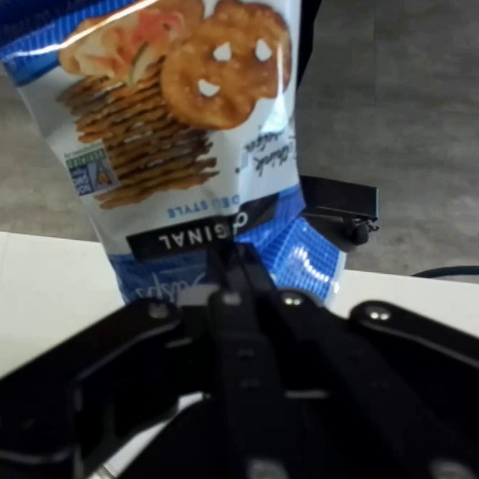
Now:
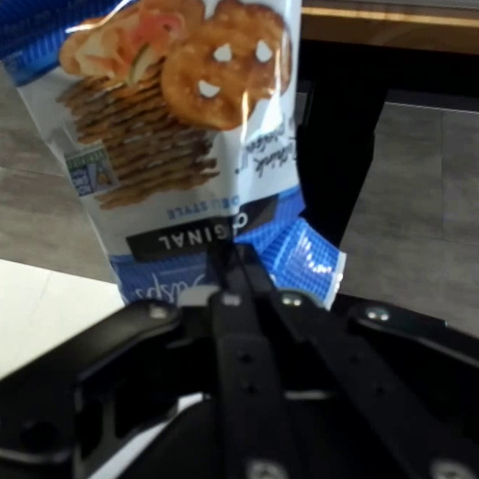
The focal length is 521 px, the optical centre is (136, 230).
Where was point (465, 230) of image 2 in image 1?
[396, 93]
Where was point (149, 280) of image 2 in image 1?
moved
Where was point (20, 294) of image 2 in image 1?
out of view
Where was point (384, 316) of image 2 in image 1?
on the gripper
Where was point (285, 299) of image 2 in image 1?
on the gripper
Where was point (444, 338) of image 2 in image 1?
on the gripper
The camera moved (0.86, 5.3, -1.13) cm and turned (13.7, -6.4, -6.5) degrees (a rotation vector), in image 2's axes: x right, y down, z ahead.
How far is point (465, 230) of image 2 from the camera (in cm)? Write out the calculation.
Match in image 1: (396, 93)
Lens distortion: small
Corrected for the turn = (396, 93) rotated by (-13.7, 6.4, 6.5) degrees = (472, 250)
Parallax in y = 250 - 230 = 20 px
Pixels from centre = 250 - 230 = 20 px
Depth = (focal length * move down - pixels from centre * move ahead) / parallax = (521 * 5.3 - 20 * (-1.13)) / 20 = (2761.3 - (-22.6)) / 20 = 2783.9 / 20 = 139.2 cm
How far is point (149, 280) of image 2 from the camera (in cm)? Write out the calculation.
Match in image 1: it moved, so can't triangulate
Depth ≈ 17.3 cm
